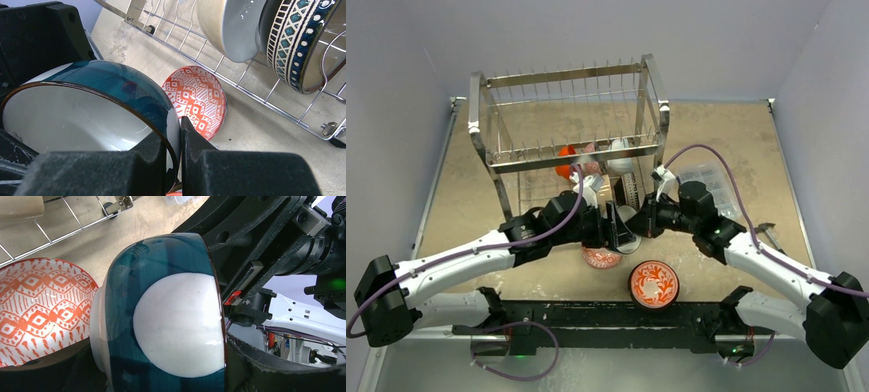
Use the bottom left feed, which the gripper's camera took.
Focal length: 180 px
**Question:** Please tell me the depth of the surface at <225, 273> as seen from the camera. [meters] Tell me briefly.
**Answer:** The surface at <225, 273> sits 0.148 m from the camera.

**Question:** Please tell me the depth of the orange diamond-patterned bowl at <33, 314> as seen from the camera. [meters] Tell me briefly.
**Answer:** The orange diamond-patterned bowl at <33, 314> sits 0.217 m from the camera.

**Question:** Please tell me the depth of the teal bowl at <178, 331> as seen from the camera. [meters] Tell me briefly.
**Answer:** The teal bowl at <178, 331> sits 0.072 m from the camera.

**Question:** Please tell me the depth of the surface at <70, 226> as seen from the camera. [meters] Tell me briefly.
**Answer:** The surface at <70, 226> sits 0.247 m from the camera.

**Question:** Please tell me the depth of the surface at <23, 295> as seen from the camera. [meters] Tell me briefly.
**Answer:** The surface at <23, 295> sits 0.208 m from the camera.

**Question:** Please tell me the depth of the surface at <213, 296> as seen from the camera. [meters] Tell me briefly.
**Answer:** The surface at <213, 296> sits 0.075 m from the camera.

